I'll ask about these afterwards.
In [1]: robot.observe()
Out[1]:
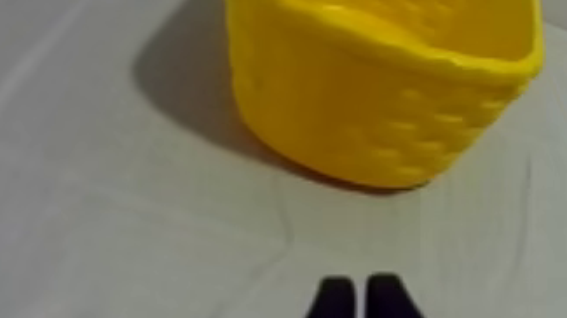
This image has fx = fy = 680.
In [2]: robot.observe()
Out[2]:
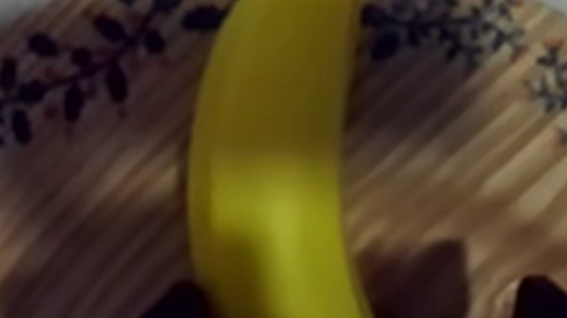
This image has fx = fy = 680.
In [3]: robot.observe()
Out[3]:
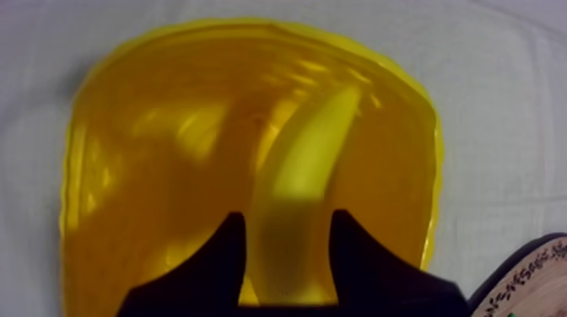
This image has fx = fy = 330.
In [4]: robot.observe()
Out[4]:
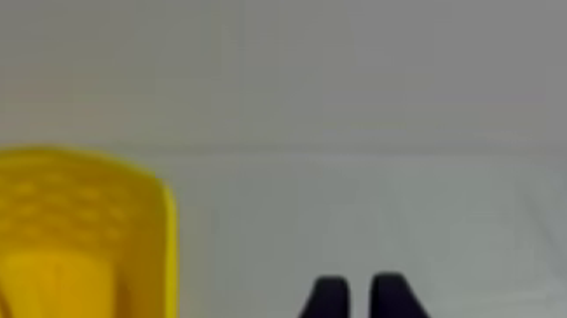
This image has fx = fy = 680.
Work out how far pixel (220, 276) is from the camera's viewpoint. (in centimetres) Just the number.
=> 60.0
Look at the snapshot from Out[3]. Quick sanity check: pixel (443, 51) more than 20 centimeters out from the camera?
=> Yes.
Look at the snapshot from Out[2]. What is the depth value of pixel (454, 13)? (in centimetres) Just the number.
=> 15.6
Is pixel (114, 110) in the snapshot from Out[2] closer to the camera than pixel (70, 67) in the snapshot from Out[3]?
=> Yes.
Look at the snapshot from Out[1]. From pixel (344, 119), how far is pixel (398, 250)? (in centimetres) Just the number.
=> 8.3
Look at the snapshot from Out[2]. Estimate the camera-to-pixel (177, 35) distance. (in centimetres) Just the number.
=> 15.4
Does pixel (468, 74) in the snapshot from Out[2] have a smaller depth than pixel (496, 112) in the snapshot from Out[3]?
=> Yes.
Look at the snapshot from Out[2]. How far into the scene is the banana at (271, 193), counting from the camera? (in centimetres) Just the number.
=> 13.1
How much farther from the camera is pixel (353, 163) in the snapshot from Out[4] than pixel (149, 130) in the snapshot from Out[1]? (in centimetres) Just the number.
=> 33.4
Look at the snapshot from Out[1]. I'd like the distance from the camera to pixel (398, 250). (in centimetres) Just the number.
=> 38.8
